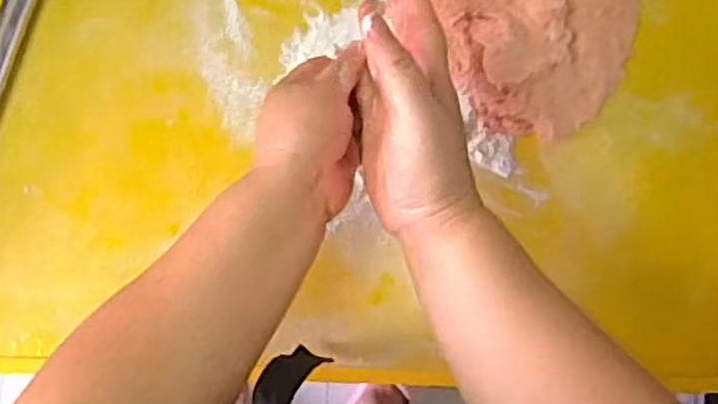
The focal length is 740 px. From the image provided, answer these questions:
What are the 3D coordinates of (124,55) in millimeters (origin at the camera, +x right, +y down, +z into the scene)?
(-192, -120, 601)

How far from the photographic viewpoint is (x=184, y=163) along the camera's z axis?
1.999ft

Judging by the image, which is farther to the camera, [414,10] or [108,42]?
[108,42]

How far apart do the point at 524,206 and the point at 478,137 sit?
0.070m

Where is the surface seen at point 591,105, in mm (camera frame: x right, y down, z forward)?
(196, -81, 653)

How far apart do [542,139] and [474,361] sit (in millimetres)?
283

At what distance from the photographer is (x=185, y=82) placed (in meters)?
0.609

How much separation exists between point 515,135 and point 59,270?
396 millimetres

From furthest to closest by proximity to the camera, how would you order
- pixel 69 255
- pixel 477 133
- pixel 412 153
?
pixel 477 133
pixel 69 255
pixel 412 153

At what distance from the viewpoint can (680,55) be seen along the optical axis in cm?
68.4

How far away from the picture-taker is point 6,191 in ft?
1.900

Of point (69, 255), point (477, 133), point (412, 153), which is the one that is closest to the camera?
point (412, 153)

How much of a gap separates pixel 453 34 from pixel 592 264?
0.229 metres

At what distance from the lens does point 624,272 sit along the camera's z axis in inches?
25.95

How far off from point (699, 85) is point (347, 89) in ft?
1.204

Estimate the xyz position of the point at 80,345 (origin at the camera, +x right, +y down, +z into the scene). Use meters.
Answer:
(-0.142, 0.073, 0.365)

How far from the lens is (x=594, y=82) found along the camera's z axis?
64.9 centimetres

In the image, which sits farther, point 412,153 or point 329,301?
point 329,301

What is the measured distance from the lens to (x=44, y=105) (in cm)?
58.6

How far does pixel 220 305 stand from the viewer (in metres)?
0.391

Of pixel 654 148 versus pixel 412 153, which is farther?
pixel 654 148

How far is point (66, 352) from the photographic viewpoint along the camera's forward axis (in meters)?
0.362

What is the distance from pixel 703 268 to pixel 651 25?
217mm
